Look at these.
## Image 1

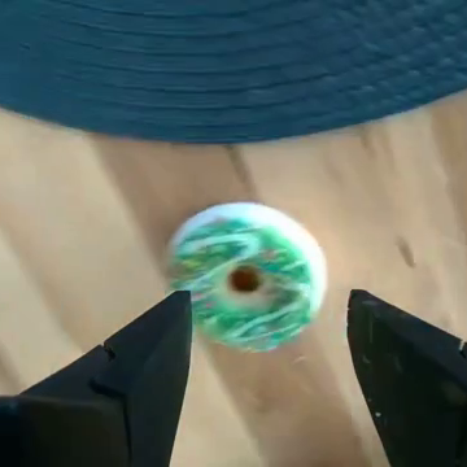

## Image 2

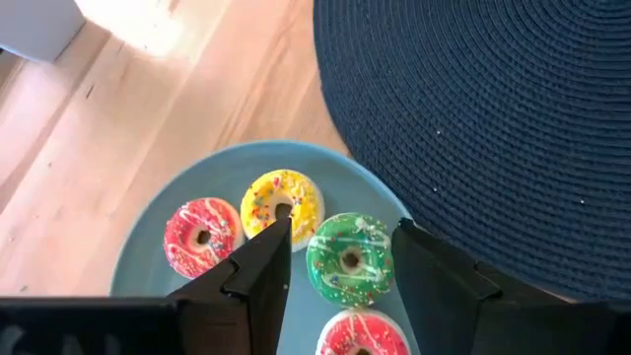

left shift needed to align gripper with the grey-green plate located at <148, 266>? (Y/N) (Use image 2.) Y
